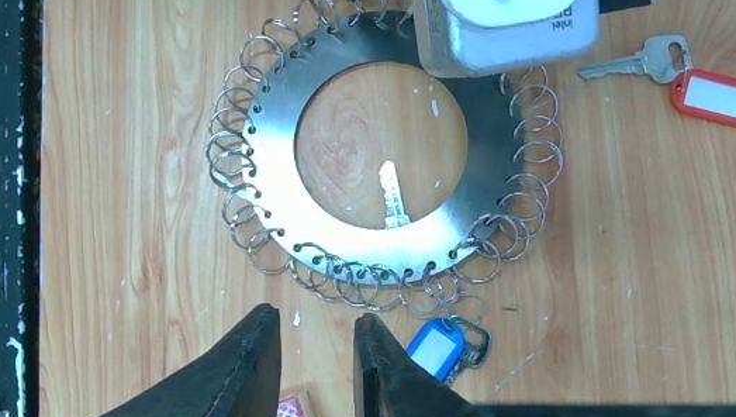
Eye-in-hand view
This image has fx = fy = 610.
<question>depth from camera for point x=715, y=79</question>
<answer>Around 0.299 meters</answer>
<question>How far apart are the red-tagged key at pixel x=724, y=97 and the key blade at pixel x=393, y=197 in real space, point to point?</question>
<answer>Around 0.163 meters</answer>
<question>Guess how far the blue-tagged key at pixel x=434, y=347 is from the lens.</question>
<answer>Around 0.284 meters</answer>
